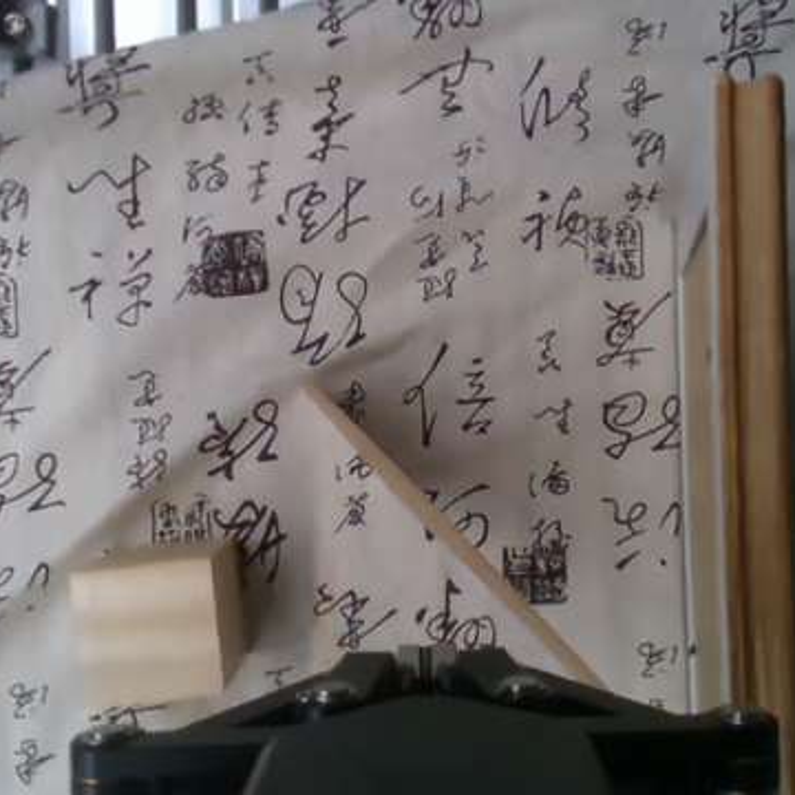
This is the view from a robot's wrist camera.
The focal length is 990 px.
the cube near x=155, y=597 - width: 7.0 cm
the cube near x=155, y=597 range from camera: 43.2 cm
